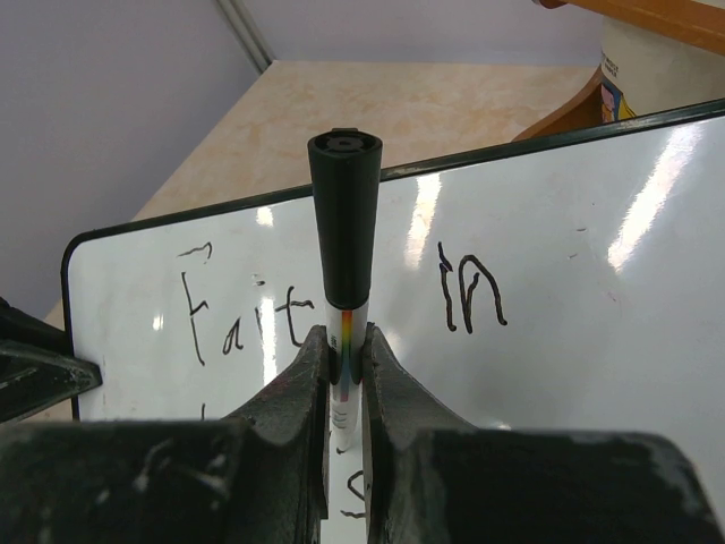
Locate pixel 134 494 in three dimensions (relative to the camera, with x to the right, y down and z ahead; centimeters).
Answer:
(-1.6, 1.5, 3.1)

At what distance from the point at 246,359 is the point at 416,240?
10.9 centimetres

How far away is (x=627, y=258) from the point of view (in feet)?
0.533

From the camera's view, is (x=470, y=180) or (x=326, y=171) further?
(x=470, y=180)

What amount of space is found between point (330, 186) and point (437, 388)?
0.133 meters

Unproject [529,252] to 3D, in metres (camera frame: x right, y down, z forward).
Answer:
(0.067, -0.009, 0.176)

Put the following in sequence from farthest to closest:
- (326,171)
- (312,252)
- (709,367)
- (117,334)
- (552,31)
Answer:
(552,31), (117,334), (312,252), (709,367), (326,171)

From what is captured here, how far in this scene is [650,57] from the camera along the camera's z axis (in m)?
0.258

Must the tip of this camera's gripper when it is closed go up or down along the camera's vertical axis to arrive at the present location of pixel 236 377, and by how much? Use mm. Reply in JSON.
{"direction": "down", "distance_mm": 34}

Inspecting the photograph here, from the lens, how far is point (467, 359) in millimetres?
186

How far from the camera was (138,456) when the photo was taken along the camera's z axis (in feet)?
0.106

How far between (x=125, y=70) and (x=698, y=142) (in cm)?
68.7

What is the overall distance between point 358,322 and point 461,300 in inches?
3.37

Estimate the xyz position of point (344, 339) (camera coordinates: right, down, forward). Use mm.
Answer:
(-5, 17, 117)

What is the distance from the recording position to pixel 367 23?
0.584 m

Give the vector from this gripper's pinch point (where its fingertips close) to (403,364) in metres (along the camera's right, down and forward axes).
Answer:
(0.022, 0.019, 0.048)

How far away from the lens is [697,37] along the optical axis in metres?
0.215

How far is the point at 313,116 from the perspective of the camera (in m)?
0.596

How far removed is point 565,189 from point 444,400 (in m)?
0.099

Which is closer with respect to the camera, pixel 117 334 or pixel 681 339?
pixel 681 339

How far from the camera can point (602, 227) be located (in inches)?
6.53

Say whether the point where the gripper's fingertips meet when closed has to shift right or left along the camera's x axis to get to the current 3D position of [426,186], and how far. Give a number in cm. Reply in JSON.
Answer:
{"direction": "right", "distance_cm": 3.2}

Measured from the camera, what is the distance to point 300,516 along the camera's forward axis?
0.212 ft

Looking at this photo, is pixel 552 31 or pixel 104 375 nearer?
pixel 104 375

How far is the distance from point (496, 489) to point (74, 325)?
32.2 cm

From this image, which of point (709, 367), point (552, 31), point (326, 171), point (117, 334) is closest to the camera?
point (326, 171)

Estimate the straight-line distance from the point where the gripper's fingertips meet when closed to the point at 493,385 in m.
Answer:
0.070
